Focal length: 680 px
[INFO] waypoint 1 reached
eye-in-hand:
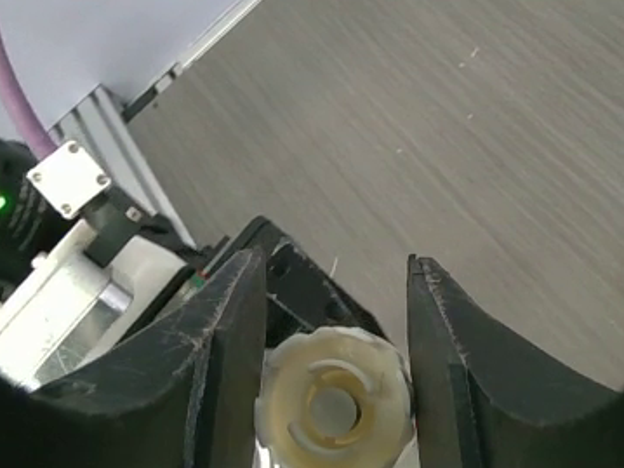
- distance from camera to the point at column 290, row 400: 13 centimetres
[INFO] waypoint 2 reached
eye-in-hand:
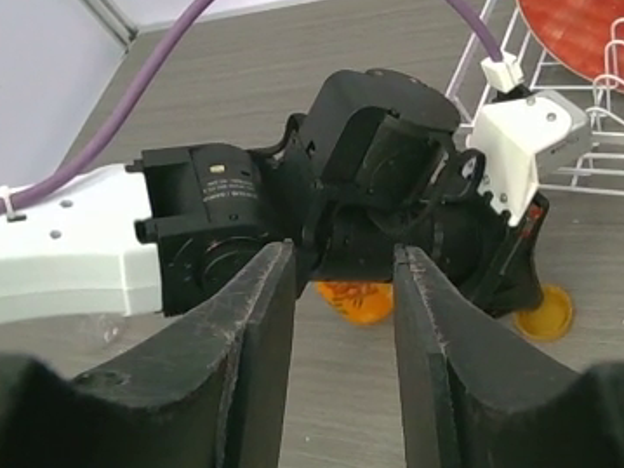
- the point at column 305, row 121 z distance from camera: 34 centimetres
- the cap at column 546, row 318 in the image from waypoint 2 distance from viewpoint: 48 centimetres
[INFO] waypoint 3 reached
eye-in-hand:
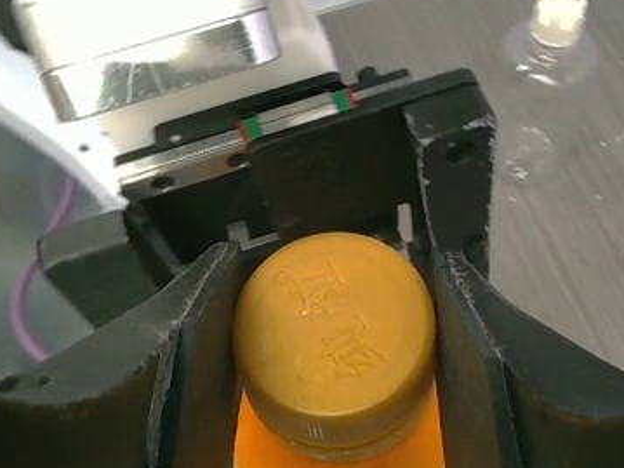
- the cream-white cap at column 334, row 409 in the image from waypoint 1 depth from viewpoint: 13 centimetres
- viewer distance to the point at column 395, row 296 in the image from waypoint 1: 60 centimetres
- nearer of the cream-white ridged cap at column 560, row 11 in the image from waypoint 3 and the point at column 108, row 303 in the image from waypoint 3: the point at column 108, row 303 in the image from waypoint 3
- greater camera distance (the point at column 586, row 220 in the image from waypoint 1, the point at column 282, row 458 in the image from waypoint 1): the point at column 586, row 220 in the image from waypoint 1
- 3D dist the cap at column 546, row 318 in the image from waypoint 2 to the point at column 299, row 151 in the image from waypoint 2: 25 centimetres
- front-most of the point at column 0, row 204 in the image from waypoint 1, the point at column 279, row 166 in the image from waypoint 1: the point at column 0, row 204 in the image from waypoint 1
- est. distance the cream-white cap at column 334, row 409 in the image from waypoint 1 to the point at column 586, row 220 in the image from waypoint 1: 47 centimetres
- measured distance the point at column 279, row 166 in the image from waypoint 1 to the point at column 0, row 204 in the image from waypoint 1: 43 centimetres
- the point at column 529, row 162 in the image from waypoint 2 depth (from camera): 35 centimetres
